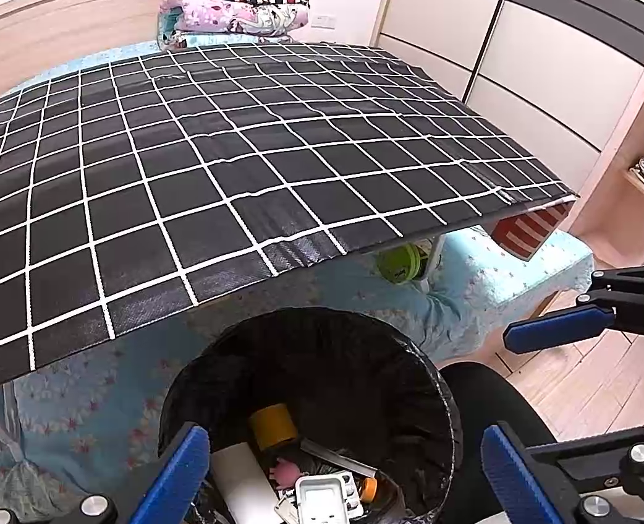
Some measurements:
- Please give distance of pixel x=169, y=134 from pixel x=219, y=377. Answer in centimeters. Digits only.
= 21.9
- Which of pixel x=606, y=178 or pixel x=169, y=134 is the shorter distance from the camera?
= pixel x=169, y=134
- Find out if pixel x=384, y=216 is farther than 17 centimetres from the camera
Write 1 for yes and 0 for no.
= 1
